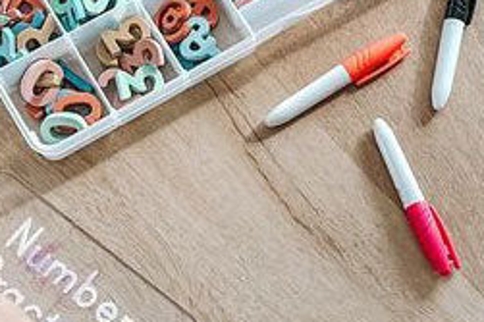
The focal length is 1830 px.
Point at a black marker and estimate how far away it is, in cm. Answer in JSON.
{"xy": [454, 29], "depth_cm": 106.5}
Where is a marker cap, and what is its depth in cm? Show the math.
Location: (432, 238)
Opposite edges: (415, 203), (452, 272)
Size in the image = √((452 − 415)² + (272 − 203)²) = 78 px
Real size ≈ 4.4 cm
Distance from the camera = focal length × real size / size in the image = 1830 × 4.4 / 78 = 103.2 cm
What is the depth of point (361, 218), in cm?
103.5
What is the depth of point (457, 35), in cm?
106.4
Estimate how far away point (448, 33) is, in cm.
106.5
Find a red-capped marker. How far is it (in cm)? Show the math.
Location: (417, 205)
Opposite edges: (376, 120), (450, 274)
Size in the image = √((450 − 376)² + (274 − 120)²) = 171 px
Real size ≈ 9.6 cm
Distance from the camera = focal length × real size / size in the image = 1830 × 9.6 / 171 = 102.7 cm
